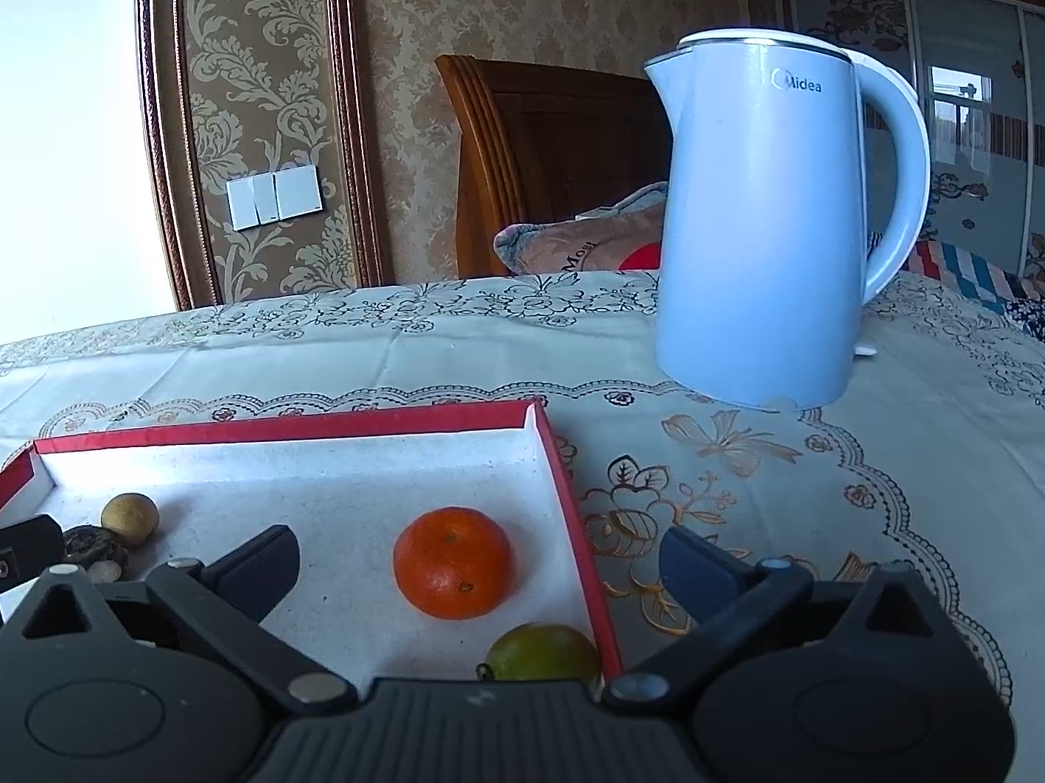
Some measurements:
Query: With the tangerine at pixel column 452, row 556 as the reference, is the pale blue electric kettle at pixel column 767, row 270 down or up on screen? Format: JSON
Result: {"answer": "up"}
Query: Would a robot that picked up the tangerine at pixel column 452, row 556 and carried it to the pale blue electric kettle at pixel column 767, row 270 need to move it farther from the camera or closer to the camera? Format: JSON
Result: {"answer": "farther"}
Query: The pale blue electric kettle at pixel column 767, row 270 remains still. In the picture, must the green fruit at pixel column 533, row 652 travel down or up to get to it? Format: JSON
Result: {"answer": "up"}
